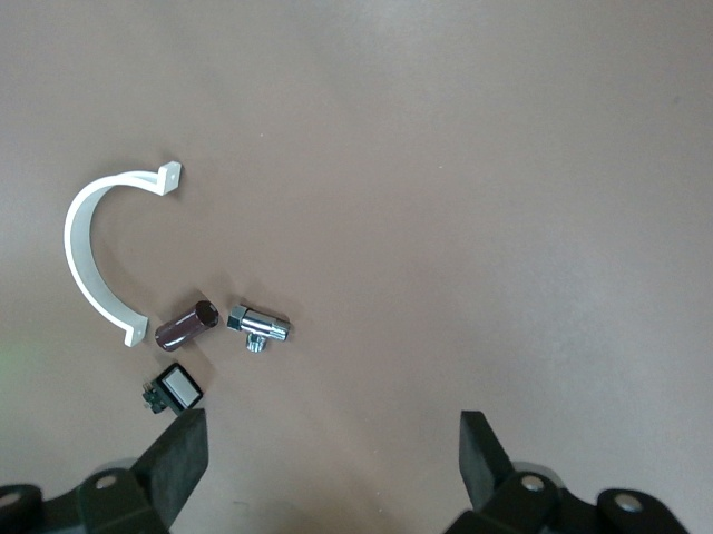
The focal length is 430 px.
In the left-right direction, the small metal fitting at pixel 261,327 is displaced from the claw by 85mm left.
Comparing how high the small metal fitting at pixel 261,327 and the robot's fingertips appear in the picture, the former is higher.
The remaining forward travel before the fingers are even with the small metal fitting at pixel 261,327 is 252mm.
